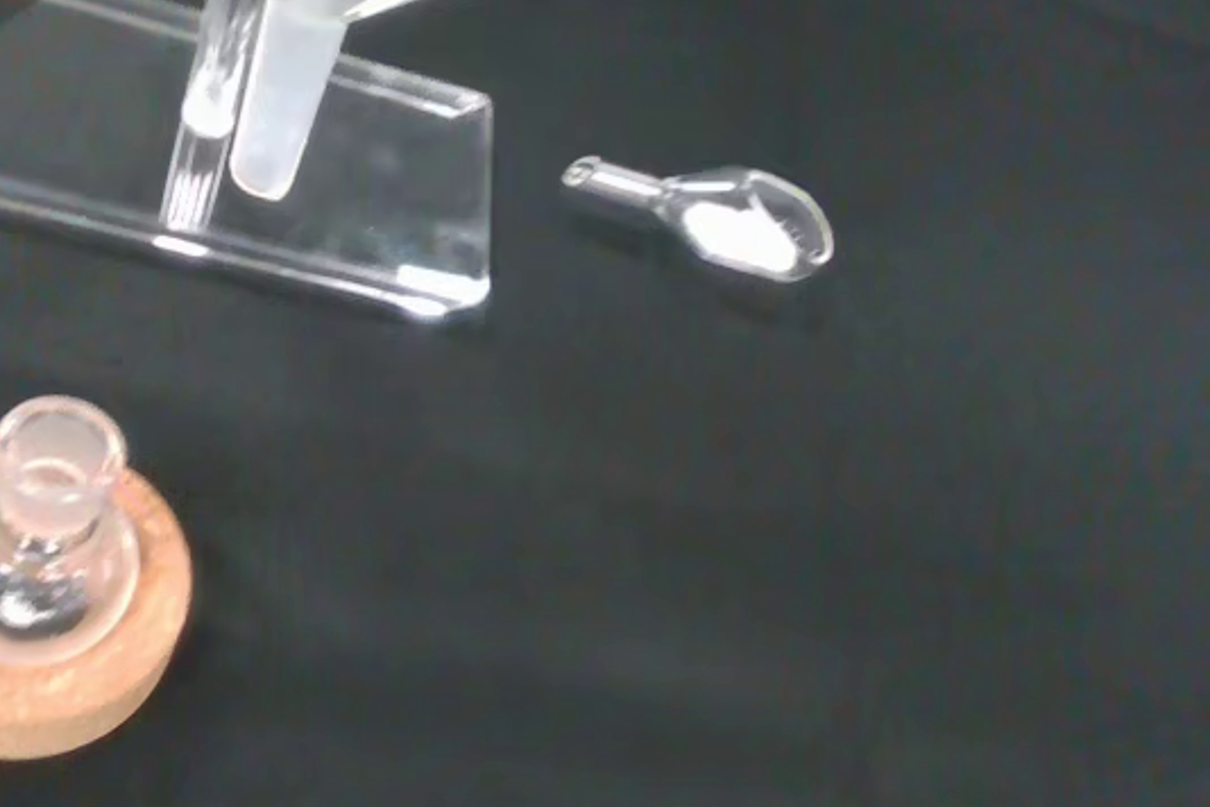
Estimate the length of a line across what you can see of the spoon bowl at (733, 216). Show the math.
Real span ≈ 10.8 cm
Edge pixels: (566, 172), (833, 245)
Span in the image = √((833 − 566)² + (245 − 172)²) = 277 px
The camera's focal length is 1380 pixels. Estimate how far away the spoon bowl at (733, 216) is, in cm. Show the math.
Distance = focal length × real span ÷ span in the image = 1380 × 10.8 ÷ 277 = 53.8 cm
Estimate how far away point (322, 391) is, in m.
0.435
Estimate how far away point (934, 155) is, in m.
0.601
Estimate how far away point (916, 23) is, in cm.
64.2
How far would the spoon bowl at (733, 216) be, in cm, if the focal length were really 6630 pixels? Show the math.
Distance = focal length × real span ÷ span in the image = 6630 × 10.8 ÷ 277 = 258.5 cm
